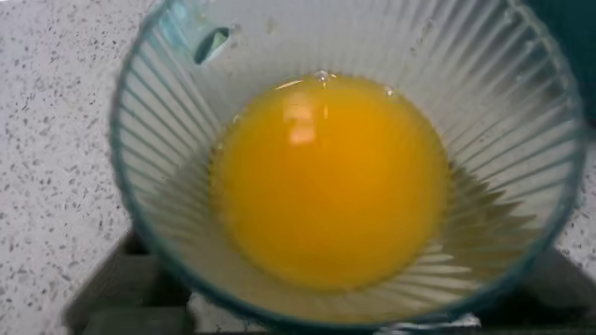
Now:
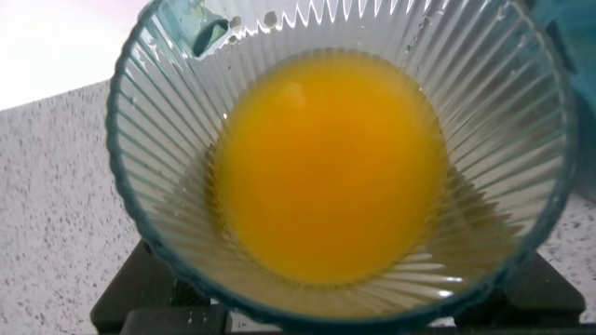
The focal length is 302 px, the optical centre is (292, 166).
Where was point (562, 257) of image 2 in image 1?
[590, 212]
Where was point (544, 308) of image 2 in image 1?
on the gripper
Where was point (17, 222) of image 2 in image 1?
out of view
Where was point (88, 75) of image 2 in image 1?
out of view
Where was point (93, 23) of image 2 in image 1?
out of view
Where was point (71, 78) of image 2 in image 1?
out of view
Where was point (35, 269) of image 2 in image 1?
out of view
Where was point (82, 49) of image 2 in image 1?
out of view
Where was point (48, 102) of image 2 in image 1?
out of view
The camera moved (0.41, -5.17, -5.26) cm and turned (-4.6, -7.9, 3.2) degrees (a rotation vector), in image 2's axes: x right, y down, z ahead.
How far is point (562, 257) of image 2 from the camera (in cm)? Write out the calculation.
Same point in image 1: (590, 212)
Lens distortion: small
Without the rotation = (590, 212) rotated by (4.6, 7.9, -3.2) degrees = (685, 172)
Parallax in x = 685 - 562 = 123 px
Pixels from centre = 685 - 292 = 393 px
Depth = (focal length · move right - pixels from centre · move ahead) / parallax = (302 · 0.41 - 393 · (-5.26)) / 123 = (123.82 - (-2067.18)) / 123 = 2191 / 123 = 17.8 cm
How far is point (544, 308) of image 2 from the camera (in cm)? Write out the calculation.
Same point in image 1: it moves with the camera, so can't triangulate
Depth ≈ 6.3 cm
